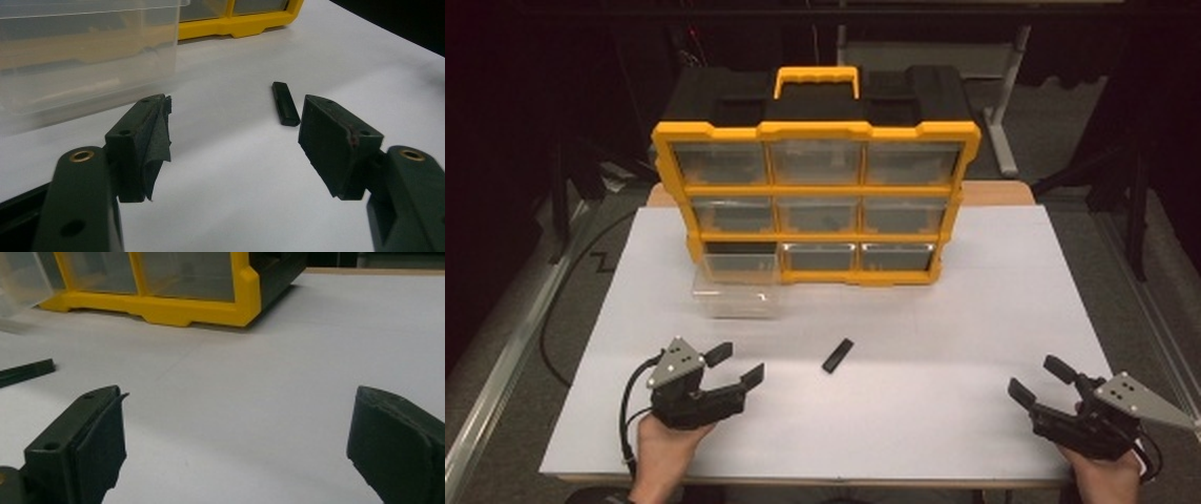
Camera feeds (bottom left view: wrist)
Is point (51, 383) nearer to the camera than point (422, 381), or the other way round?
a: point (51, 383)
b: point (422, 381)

b

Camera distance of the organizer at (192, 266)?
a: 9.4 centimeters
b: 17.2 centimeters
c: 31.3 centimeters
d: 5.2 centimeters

c

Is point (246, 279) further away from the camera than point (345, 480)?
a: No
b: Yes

b

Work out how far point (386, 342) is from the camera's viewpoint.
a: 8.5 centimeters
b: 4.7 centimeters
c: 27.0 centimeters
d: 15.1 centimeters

c

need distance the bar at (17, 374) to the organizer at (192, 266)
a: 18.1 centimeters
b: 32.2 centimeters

a

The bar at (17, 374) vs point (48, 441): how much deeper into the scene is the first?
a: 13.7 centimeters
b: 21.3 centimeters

b

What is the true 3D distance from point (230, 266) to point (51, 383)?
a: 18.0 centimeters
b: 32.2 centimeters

a

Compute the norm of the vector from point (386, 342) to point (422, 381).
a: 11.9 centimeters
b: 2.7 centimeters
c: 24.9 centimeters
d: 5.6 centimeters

d

